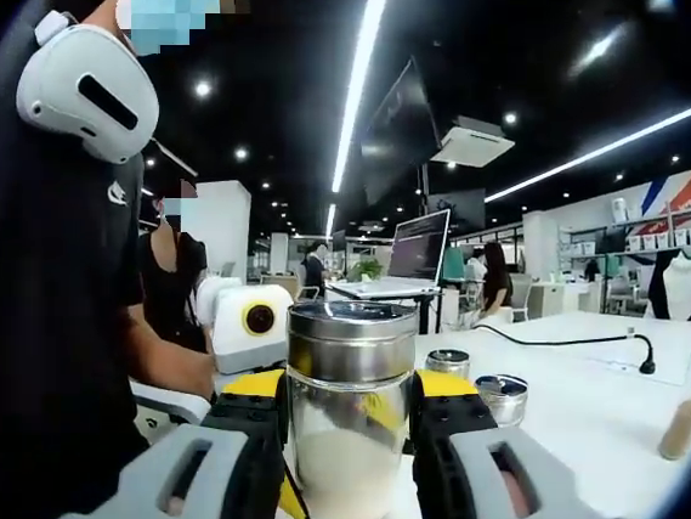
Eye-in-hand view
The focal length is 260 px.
**Question:** Which of these is closer to the viewer: point (477, 308) or point (295, 353)?
**Answer:** point (295, 353)

**Question:** What distance is there between point (295, 353) and point (225, 377), in feet?
**Answer:** 0.4

**Question:** Nearer to camera: point (301, 100), or point (432, 285)?
**Answer:** point (432, 285)

**Question:** Of point (453, 100) and point (225, 377), which sits deeper in the scene?
**Answer:** point (453, 100)

**Question:** point (507, 289) further than 3 ft from cam
**Answer:** Yep.

**Question:** Calculate the distance from point (301, 100) to point (477, 308). (in feet)
**Answer:** 10.0

**Question:** distance from point (453, 100) to point (507, 289), in feet?
**Answer:** 7.2

